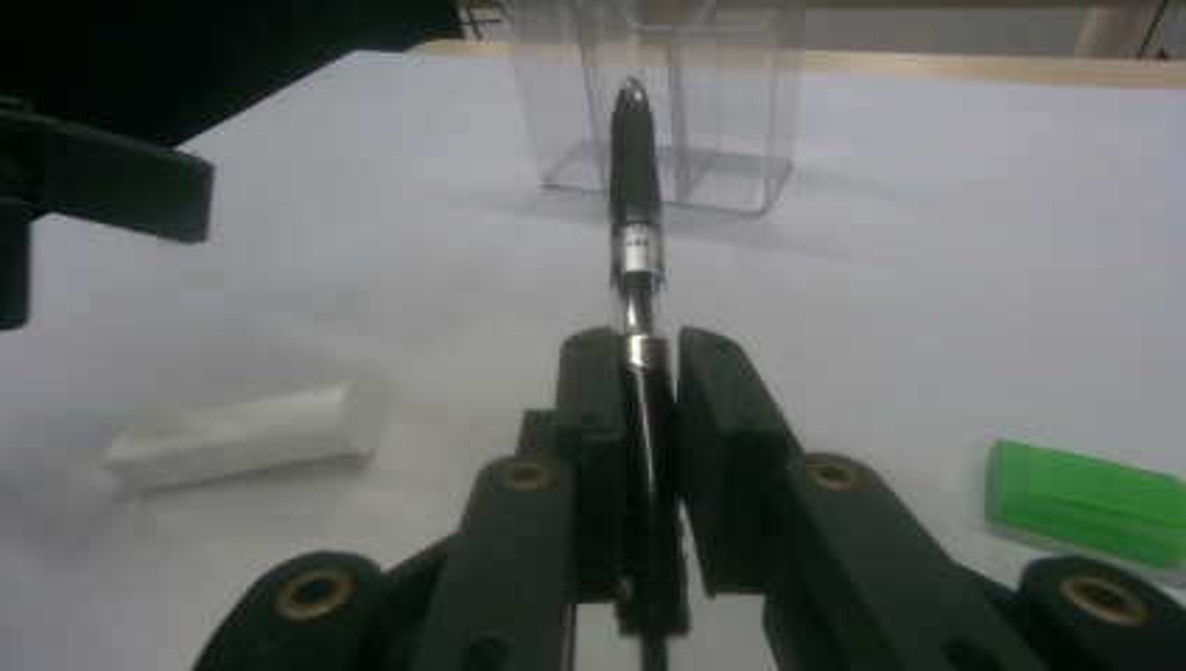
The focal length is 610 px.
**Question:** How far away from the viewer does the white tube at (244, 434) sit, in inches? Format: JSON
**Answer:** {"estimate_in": 8.1}

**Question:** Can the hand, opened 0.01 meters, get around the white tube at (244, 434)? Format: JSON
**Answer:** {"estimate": false}

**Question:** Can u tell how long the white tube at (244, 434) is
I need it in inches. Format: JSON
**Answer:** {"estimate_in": 3.7}

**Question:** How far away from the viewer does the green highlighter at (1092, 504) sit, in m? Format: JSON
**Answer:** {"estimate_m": 0.153}

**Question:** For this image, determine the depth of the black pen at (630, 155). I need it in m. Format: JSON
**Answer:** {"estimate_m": 0.135}

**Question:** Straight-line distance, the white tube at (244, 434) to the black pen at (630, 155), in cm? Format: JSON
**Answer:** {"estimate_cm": 16.4}

